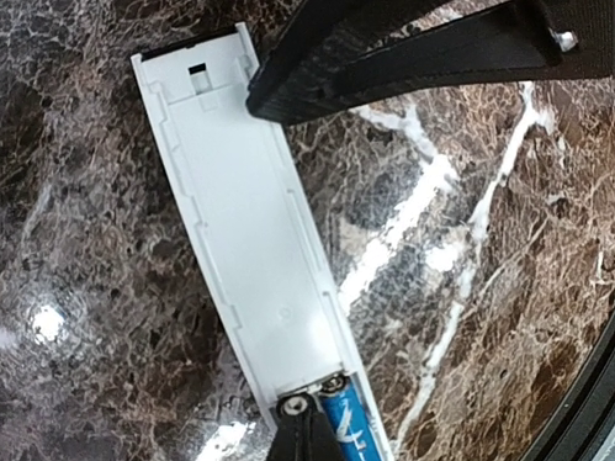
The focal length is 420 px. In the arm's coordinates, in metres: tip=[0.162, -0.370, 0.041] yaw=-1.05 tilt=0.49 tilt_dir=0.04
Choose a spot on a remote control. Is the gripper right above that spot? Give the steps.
Remote control: at (245, 218)
Where the gripper would land: (280, 385)
Gap right in the image ≈ -0.012 m
Gap up in the image ≈ 0.052 m
Image right, in the arm's axes = (cos(yaw), sin(yaw)) = (cos(-1.05), sin(-1.05)) = (0.498, -0.867)
Image up, in the arm's axes = (-sin(yaw), cos(yaw)) = (0.867, 0.498)
Move = gap right × image right + gap up × image up = -0.012 × (0.498, -0.867) + 0.052 × (0.867, 0.498) = (0.039, 0.036) m
Target = tip + move = (0.162, -0.370) + (0.039, 0.036) = (0.201, -0.334) m
Distance to move = √(0.039² + 0.036²) = 0.053 m
Lined up (within 0.02 m)? 0.053 ≥ 0.02, so no
